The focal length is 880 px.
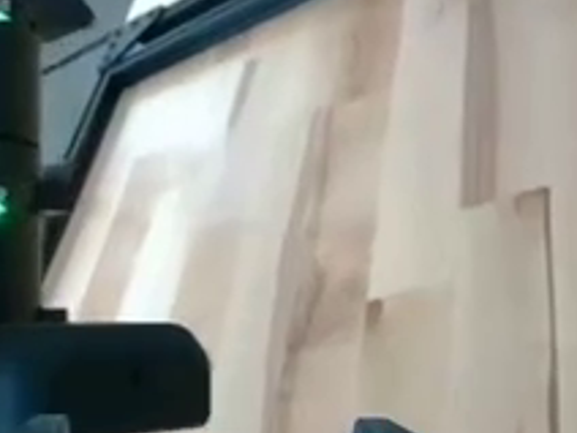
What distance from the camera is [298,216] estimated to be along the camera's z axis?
1.697 feet

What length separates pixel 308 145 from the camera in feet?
1.85

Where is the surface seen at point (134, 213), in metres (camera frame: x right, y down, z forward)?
(-0.110, -0.002, 0.622)

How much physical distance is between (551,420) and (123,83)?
53.1 centimetres

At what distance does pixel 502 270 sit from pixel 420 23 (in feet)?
0.75

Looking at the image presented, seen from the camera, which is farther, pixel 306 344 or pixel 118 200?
pixel 118 200

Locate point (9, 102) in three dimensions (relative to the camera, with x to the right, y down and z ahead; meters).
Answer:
(-0.083, -0.034, 0.257)

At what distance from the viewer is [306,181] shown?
539 mm

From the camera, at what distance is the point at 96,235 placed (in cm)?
63.0

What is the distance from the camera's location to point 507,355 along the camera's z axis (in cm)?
37.9

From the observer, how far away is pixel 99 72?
795 mm

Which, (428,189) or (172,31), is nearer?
(428,189)

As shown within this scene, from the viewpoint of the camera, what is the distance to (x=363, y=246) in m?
0.47

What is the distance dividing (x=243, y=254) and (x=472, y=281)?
151 mm

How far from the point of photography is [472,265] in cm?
42.3

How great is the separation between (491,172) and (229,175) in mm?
188

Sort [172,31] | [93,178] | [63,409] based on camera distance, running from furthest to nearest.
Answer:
[172,31] > [93,178] > [63,409]

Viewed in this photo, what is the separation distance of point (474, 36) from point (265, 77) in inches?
6.36

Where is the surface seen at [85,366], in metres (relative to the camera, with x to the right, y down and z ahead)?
(-0.047, 0.035, 0.199)

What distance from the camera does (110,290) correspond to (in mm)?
573

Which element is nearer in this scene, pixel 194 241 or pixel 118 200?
pixel 194 241

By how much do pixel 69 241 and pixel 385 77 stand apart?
0.844 ft

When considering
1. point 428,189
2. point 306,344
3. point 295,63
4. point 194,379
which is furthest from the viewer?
point 295,63
